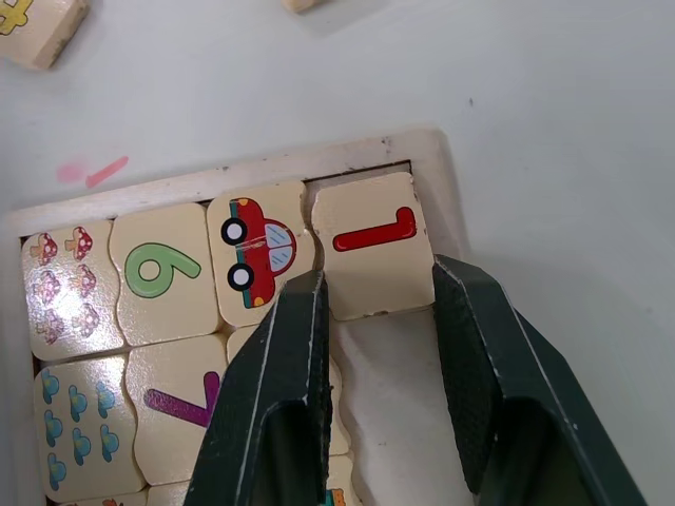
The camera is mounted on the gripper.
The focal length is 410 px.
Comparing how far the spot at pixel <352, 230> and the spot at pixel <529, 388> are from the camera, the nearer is the spot at pixel <529, 388>.
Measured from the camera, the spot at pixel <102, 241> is 4.7 in away.
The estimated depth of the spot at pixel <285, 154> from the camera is 4.8 in.
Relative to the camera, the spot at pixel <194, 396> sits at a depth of 4.4 in.
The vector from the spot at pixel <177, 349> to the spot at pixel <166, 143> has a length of 2.4 in.
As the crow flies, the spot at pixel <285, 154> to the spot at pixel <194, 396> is 2.8 in.
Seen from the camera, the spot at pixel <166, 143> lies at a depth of 4.9 in.
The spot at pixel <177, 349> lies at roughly 4.5 in from the camera.
